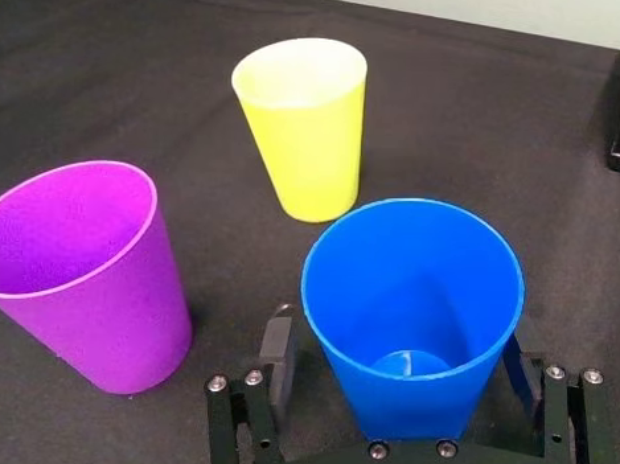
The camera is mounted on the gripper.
Tell me how long the yellow-green plastic cup is, end to end. I need it in centimeters. A rough figure will do. Answer: 10
What gripper opening do I need for the yellow-green plastic cup (centimeters)? A rough figure will do. Answer: 5
Say the depth of the yellow-green plastic cup. I need it in centimeters. A rough figure will do. Answer: 23
